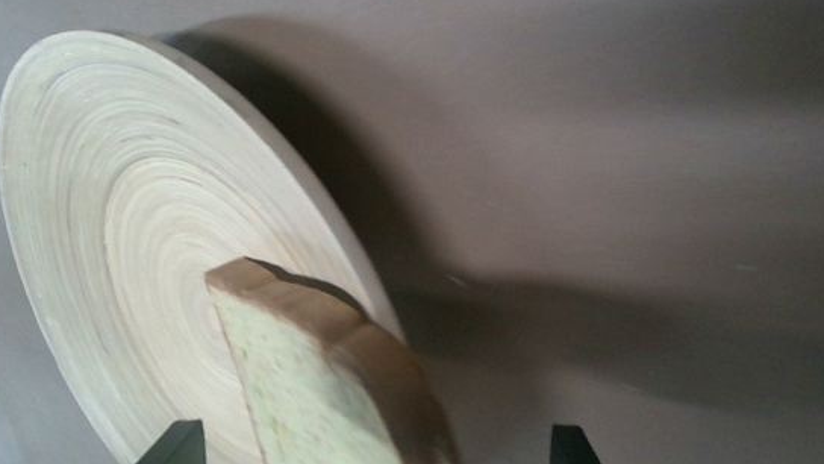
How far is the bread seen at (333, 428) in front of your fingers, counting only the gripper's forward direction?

1.2 in

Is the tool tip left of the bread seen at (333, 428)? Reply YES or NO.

NO

